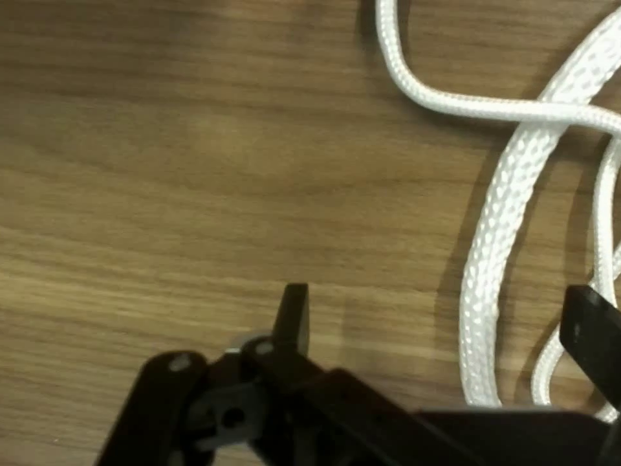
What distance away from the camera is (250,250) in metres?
0.189

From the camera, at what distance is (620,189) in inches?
6.36

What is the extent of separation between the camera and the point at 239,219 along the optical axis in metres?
0.185

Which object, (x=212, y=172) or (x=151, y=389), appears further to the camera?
(x=212, y=172)

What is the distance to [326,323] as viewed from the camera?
7.65 inches

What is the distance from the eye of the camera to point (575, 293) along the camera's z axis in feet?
0.479

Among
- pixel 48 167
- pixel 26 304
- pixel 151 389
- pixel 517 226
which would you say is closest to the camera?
pixel 151 389

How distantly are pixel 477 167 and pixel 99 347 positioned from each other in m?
0.174

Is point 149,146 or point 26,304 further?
point 26,304

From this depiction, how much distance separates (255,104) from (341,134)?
0.106 feet

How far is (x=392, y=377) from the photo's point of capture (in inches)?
7.81

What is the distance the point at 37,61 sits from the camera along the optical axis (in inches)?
6.99

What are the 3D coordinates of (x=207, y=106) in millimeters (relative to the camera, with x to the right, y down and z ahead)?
(-36, -45, 173)

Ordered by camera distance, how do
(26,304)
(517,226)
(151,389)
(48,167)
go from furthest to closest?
(26,304) > (48,167) > (517,226) > (151,389)

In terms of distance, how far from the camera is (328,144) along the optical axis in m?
0.171

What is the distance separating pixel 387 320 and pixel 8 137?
0.161m

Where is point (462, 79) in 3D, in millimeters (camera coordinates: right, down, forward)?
(52, -52, 158)

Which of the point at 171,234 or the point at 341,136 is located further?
the point at 171,234

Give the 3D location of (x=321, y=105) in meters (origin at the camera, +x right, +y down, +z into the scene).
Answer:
(0.004, -0.045, 0.167)

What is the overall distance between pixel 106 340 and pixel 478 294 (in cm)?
15.7

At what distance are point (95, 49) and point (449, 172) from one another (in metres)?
0.132

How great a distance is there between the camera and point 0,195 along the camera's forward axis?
0.196m
